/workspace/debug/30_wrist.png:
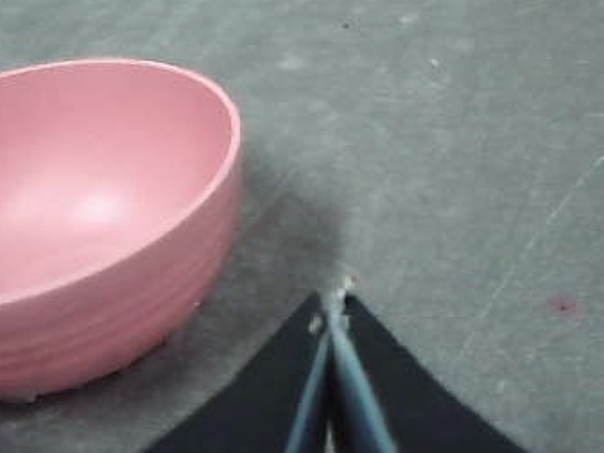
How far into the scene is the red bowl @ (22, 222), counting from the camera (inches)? 13.5 in.
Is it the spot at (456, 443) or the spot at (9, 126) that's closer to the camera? The spot at (456, 443).
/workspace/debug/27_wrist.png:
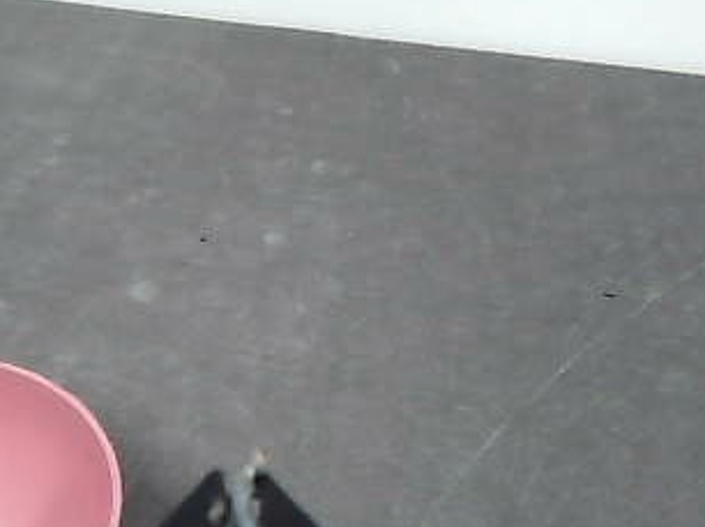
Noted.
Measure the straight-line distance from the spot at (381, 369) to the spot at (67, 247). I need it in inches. 7.4 in.
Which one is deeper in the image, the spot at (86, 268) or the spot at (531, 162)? The spot at (531, 162).
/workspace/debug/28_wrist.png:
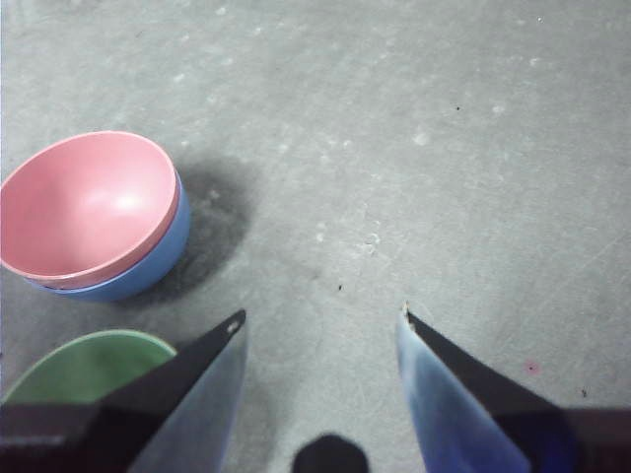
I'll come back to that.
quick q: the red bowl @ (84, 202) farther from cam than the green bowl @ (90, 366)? Yes.
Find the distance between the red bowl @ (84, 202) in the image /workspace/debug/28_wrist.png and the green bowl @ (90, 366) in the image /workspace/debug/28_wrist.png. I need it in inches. 6.6 in.
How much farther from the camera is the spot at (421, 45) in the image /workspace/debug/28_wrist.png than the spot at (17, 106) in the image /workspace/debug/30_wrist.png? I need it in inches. 7.8 in.
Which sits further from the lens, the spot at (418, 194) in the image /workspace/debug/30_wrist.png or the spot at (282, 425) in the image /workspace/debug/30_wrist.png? The spot at (418, 194) in the image /workspace/debug/30_wrist.png.
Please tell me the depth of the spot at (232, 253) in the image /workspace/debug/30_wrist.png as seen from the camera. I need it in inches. 13.5 in.
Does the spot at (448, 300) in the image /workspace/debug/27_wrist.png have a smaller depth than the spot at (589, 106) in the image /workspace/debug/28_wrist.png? No.
